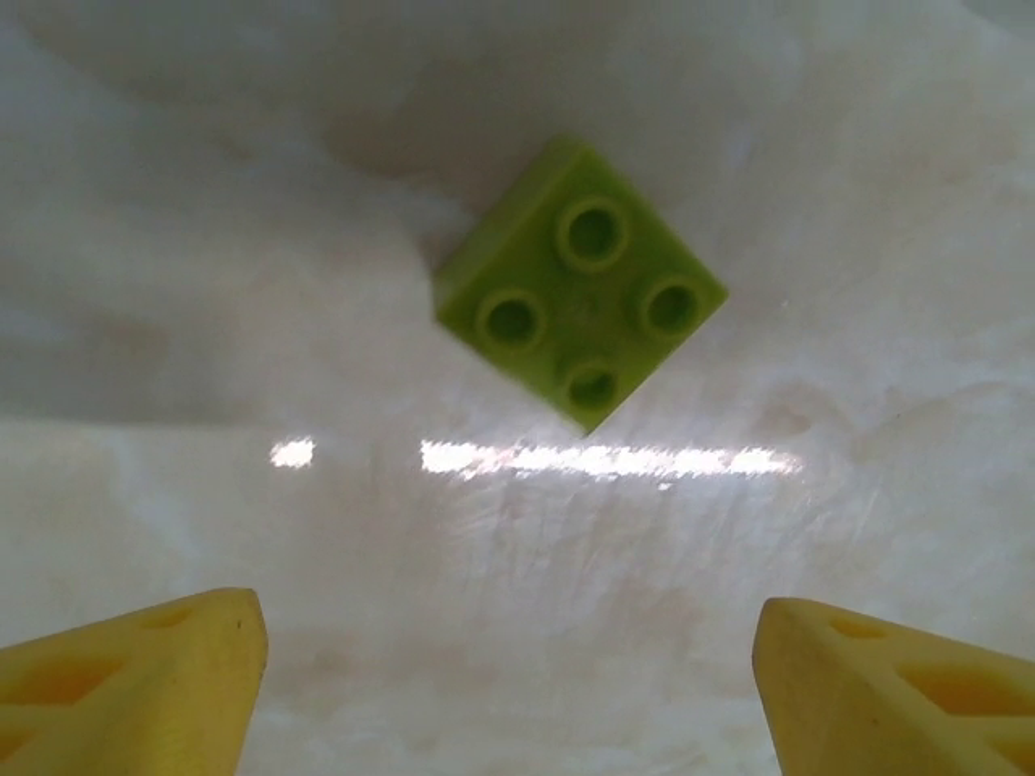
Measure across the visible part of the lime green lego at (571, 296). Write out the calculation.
Physical span: about 3.1 cm
Opposite edges: (505, 372), (650, 207)
Span in the image = sqrt((650 - 505)^2 + (372 - 207)^2) = 220 px
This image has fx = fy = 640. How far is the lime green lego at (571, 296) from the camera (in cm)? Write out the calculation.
Distance = focal length * physical span / span in the image = 640 * 3.1 / 220 = 9.0 cm
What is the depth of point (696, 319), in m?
0.093
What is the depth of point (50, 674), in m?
0.071
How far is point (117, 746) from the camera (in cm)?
6.1
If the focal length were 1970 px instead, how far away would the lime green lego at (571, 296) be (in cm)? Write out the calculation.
Distance = focal length * physical span / span in the image = 1970 * 3.1 / 220 = 27.8 cm
